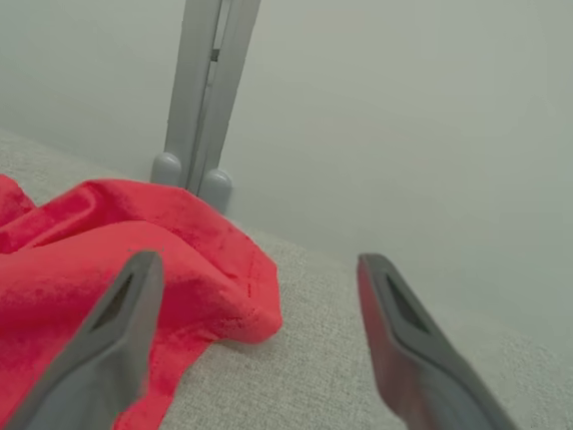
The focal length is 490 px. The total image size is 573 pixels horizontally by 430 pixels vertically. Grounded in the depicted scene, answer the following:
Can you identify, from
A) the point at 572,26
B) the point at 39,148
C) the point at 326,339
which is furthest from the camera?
the point at 572,26

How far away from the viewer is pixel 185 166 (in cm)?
65.3

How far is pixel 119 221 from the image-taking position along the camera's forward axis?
228 mm

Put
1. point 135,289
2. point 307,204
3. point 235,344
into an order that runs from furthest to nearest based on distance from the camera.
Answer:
point 307,204 → point 235,344 → point 135,289

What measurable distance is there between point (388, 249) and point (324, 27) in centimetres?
27.9

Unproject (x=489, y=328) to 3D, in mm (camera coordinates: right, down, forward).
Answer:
(136, 77, 347)

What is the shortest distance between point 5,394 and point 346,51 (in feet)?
1.536

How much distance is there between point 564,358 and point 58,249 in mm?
330

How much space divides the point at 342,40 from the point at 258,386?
0.408 meters

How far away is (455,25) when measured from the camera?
507 millimetres

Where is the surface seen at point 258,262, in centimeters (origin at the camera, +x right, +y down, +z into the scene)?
(-1.6, 2.7, 28.4)

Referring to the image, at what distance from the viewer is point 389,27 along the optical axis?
1.702ft

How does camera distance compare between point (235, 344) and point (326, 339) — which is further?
point (326, 339)

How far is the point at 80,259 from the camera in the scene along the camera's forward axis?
0.186m

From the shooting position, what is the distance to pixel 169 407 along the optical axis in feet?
0.673

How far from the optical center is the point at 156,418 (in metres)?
0.198

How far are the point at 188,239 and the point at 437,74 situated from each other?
0.387m

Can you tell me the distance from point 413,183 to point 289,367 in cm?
39.6

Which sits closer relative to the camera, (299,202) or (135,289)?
(135,289)

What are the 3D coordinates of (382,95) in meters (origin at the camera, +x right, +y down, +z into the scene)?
(0.103, -0.128, 0.554)

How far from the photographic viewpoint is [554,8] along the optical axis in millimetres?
485

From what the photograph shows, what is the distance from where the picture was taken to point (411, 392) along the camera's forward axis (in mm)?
81

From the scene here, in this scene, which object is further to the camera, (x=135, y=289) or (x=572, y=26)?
(x=572, y=26)
